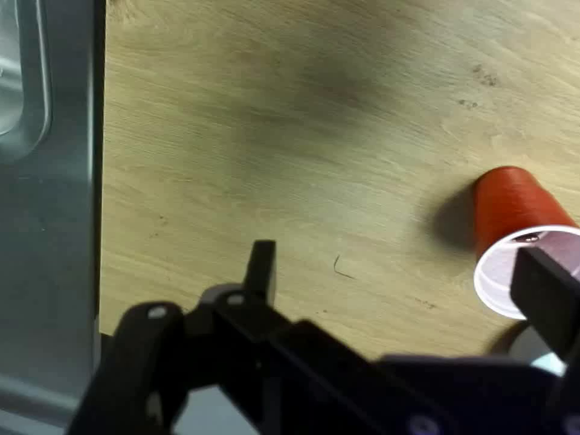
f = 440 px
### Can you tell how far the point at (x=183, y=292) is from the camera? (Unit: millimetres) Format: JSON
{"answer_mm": 579}

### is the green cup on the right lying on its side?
The cup lying on its side at the right is red-orange, not green.

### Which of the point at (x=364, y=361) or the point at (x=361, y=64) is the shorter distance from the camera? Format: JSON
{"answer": "point at (x=364, y=361)"}

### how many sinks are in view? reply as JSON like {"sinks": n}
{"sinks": 1}

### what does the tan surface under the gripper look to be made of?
It looks like wood or a wood-grain laminate.

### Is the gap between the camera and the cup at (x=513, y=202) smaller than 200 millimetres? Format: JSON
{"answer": false}

